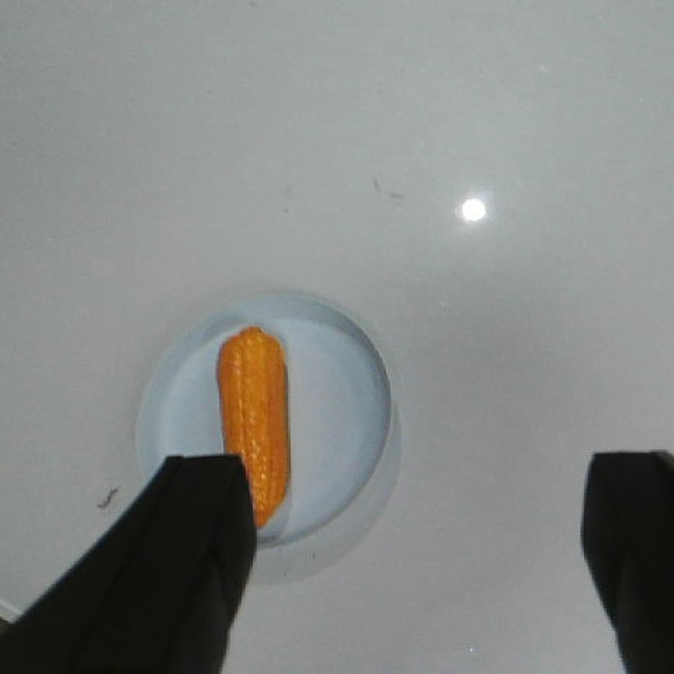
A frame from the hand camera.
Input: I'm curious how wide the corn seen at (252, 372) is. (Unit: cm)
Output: 4.2
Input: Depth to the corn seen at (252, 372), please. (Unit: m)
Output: 0.468
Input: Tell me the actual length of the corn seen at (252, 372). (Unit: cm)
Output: 13.0
